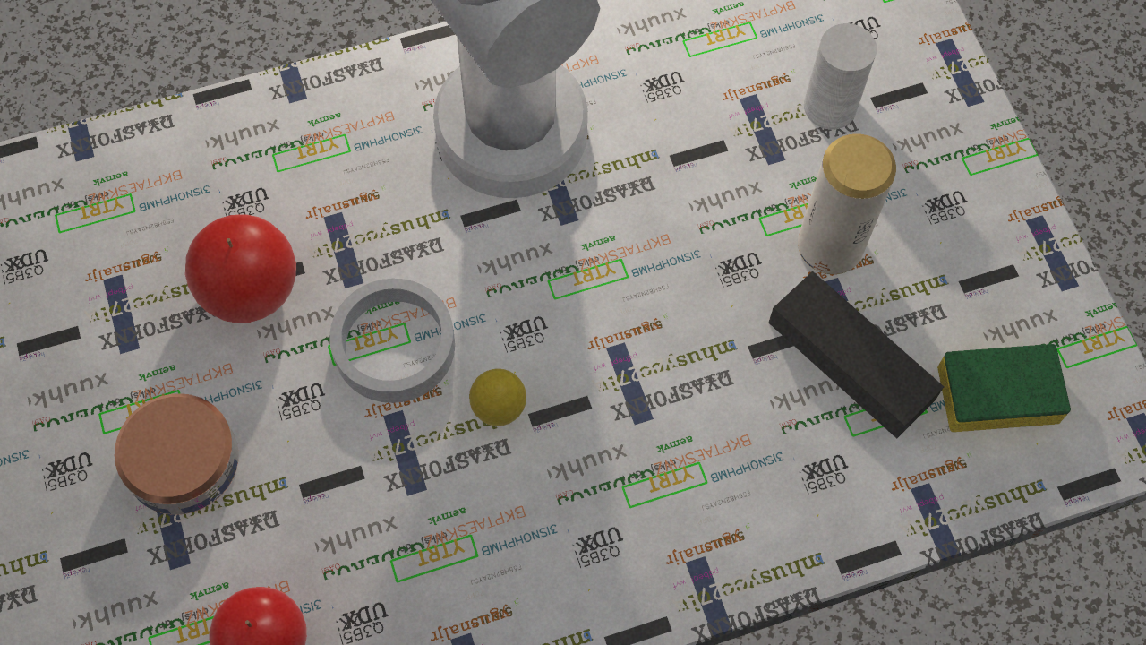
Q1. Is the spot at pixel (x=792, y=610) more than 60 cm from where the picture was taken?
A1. Yes

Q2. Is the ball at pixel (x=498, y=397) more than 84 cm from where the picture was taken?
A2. Yes

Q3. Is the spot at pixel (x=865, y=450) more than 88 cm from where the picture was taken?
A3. Yes

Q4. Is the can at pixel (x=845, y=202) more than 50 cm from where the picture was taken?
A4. Yes

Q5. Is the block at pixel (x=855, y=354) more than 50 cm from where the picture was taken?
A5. Yes

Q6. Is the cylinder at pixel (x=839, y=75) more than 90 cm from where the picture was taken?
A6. Yes

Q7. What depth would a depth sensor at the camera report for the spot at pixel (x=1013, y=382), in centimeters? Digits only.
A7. 114

